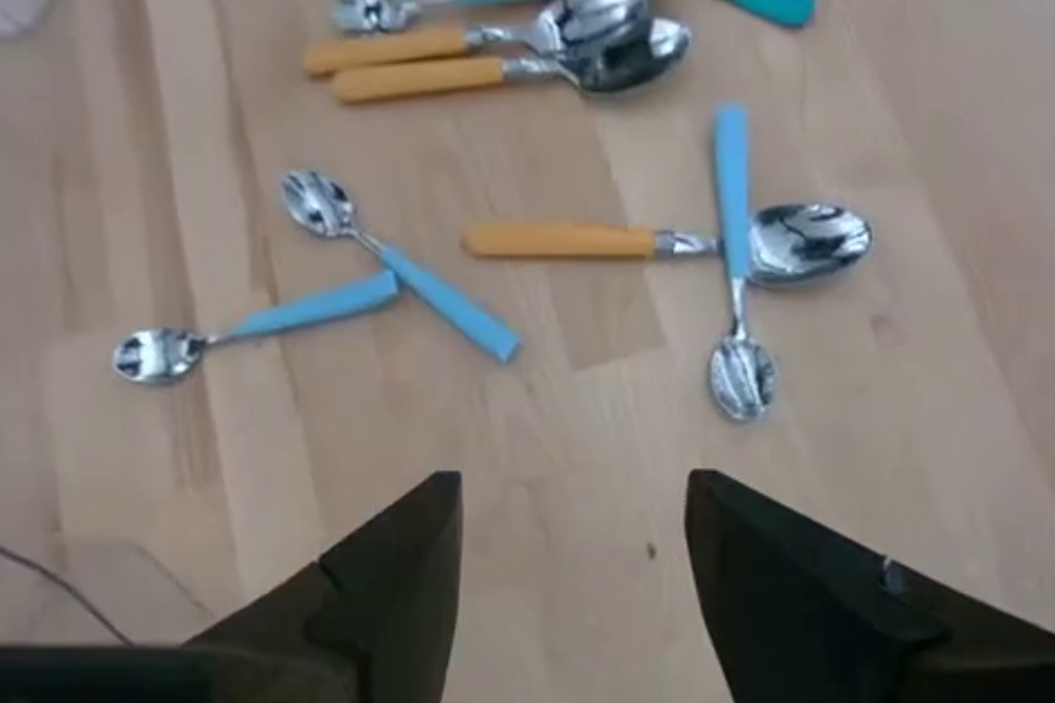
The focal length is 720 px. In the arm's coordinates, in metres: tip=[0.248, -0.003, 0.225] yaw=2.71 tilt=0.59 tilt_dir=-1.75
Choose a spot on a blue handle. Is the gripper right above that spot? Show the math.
Blue handle: pixel (482, 326)
Going straight down, the gripper lands at: (609, 515)
Gap right in the image ≈ -0.059 m
Gap up in the image ≈ 0.090 m
Image right, in the arm's axes = (cos(yaw), sin(yaw)) = (cos(2.71), sin(2.71)) = (-0.908, 0.418)
Image up, in the arm's axes = (-sin(yaw), cos(yaw)) = (-0.418, -0.908)
Move = gap right × image right + gap up × image up = -0.059 × (-0.908, 0.418) + 0.090 × (-0.418, -0.908) = (0.016, -0.106) m
Target = tip + move = (0.248, -0.003) + (0.016, -0.106) = (0.264, -0.109) m
Length of the move = √(0.016² + (-0.106)²) = 0.107 m
Lined up (within 0.02 m)? 0.107 ≥ 0.02, so no
